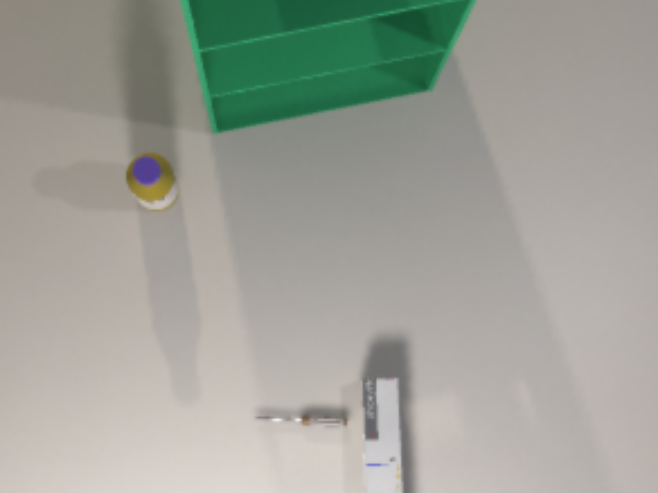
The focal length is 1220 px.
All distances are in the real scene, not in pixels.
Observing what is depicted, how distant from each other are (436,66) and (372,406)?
15.36 inches

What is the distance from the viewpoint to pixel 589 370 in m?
1.442

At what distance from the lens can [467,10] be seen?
1.177 m

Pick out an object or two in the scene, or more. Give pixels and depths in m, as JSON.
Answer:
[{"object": "bottle", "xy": [152, 181], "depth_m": 1.326}, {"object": "box", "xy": [381, 460], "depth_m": 1.381}]

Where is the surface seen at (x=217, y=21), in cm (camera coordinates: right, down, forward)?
(-10.3, -20.6, 112.3)

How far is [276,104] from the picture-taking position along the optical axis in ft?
4.793

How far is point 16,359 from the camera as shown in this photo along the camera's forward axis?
1415 millimetres

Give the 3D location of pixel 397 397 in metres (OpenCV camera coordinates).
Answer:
(0.078, 0.173, 1.391)

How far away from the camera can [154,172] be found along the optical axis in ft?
4.354

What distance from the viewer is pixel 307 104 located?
146.2cm

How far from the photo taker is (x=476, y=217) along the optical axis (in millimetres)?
1460

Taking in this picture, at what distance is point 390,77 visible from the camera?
147.1 cm
